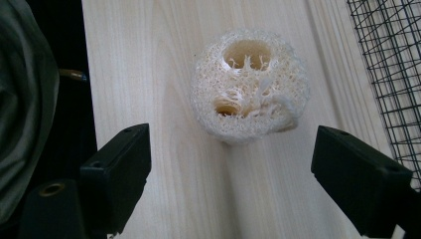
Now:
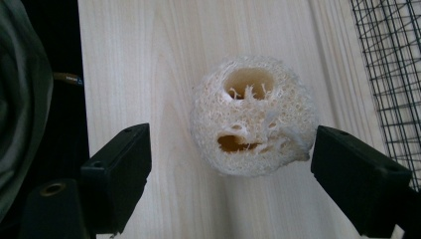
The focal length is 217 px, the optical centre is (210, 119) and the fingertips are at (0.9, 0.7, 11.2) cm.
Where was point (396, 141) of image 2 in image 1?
[397, 127]
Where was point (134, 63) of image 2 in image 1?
[135, 49]
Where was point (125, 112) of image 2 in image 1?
[129, 95]
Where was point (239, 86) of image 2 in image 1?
[238, 57]
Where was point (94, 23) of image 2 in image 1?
[97, 12]
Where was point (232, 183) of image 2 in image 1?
[233, 159]
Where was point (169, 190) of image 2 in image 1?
[173, 168]
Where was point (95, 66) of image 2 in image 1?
[99, 53]
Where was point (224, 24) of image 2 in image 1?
[221, 9]
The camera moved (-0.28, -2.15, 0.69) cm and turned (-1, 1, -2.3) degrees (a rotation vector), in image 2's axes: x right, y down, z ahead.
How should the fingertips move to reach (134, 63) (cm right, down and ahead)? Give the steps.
Match in image 1: (135, 49)
Lens distortion: small
Without the rotation = (135, 49) rotated by (1, -1, 2.3) degrees = (133, 41)
Disparity in y = 41 - 63 = -22 px
Pixels from centre = 41 - 119 = -78 px
Depth = (focal length * move down - pixels from centre * move ahead) / disparity = (217 * (-2.15) - (-78) * 0.69) / (-22) = (-466.55 - (-53.82)) / (-22) = -412.73 / (-22) = 18.8 cm
Right of the camera = (x - centre x) * depth / focal length = (134 - 210) * 18.8 / 217 = -6.6 cm
Down from the camera = (y - centre y) * depth / focal length = (63 - 119) * 18.8 / 217 = -4.9 cm
Offset = (right, down, depth) - fingertips = (-6.6, -4.9, 18.8) - (0.9, 0.7, 11.2) = (-7.5, -5.6, 7.6) cm
Is that point where the fingertips would close? no
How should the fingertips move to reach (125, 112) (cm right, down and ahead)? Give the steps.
Match in image 1: (129, 95)
Lens distortion: small
Without the rotation = (129, 95) rotated by (1, -1, 2.3) degrees = (126, 88)
Disparity in y = 88 - 112 = -24 px
Pixels from centre = 88 - 119 = -31 px
Depth = (focal length * move down - pixels from centre * move ahead) / disparity = (217 * (-2.15) - (-31) * 0.69) / (-24) = (-466.55 - (-21.39)) / (-24) = -445.16 / (-24) = 18.5 cm
Right of the camera = (x - centre x) * depth / focal length = (125 - 210) * 18.5 / 217 = -7.2 cm
Down from the camera = (y - centre y) * depth / focal length = (112 - 119) * 18.5 / 217 = -0.6 cm
Offset = (right, down, depth) - fingertips = (-7.2, -0.6, 18.5) - (0.9, 0.7, 11.2) = (-8.1, -1.3, 7.3) cm
Is that point where the fingertips would close? no
